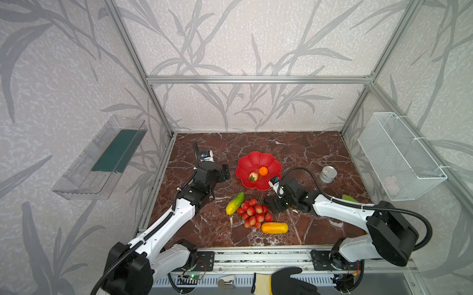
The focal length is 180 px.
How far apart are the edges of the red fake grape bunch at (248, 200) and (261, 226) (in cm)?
12.9
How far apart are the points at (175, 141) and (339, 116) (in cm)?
109.6
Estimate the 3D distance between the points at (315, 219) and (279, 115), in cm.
65.5
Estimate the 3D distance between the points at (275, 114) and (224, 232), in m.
0.755
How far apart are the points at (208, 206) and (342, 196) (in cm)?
69.3
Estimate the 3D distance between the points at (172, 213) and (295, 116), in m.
0.948
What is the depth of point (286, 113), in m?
1.180
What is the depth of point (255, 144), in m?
1.176
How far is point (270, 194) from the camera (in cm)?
95.2
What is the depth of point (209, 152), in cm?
73.6
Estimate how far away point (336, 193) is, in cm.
96.1
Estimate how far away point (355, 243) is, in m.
0.576
